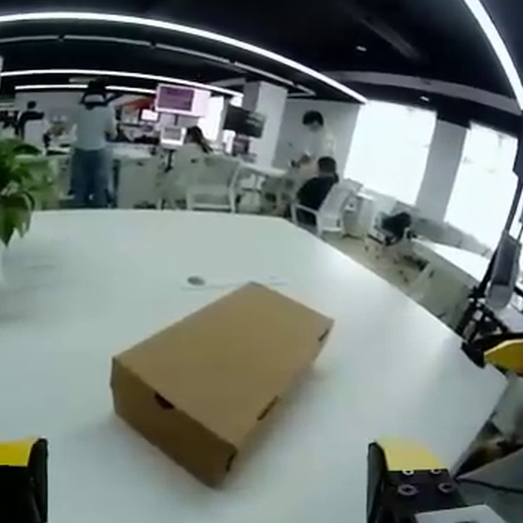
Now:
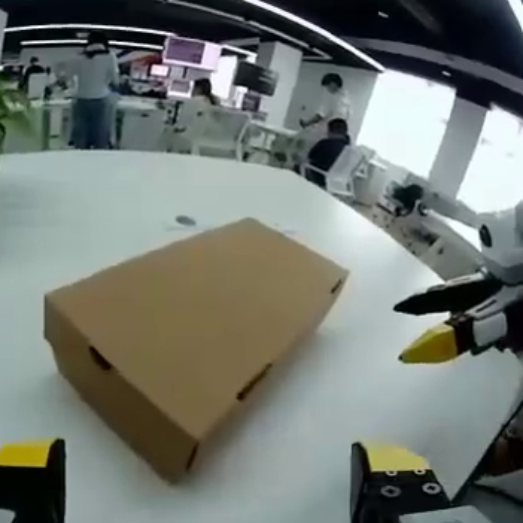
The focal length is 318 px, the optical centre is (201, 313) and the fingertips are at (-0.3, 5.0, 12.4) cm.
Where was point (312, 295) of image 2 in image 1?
[305, 343]
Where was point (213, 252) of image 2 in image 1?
[230, 317]
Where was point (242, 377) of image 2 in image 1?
[260, 405]
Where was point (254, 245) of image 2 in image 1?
[259, 307]
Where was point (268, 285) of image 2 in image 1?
[273, 340]
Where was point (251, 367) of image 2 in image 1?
[265, 397]
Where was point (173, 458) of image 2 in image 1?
[214, 467]
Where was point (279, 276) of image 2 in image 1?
[280, 332]
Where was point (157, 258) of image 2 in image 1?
[189, 325]
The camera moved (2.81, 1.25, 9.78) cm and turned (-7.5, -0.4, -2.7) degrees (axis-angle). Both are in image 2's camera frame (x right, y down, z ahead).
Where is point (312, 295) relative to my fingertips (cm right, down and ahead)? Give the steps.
In image 1: (305, 343)
Lens distortion: too large to triangulate
Depth by eye ≈ 29.3 cm
Right of the camera ≈ 10.7 cm
Down from the camera ≈ -1.7 cm
Offset = (right, down, depth) - fingertips = (10.7, -1.7, 29.3) - (-0.3, 5.0, 12.4) = (11.0, -6.7, 16.9) cm
Is that point where the fingertips would close? no
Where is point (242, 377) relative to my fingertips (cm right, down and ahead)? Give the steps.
In image 1: (260, 405)
Lens distortion: too large to triangulate
Depth by eye ≈ 20.0 cm
Right of the camera = (x - centre x) · depth / focal length = (242 - 201) · 20.0 / 318 = 2.6 cm
Down from the camera = (y - centre y) · depth / focal length = (377 - 313) · 20.0 / 318 = 4.0 cm
Offset = (right, down, depth) - fingertips = (2.6, 4.0, 20.0) - (-0.3, 5.0, 12.4) = (2.9, -1.0, 7.6) cm
Is that point where the fingertips would close? no
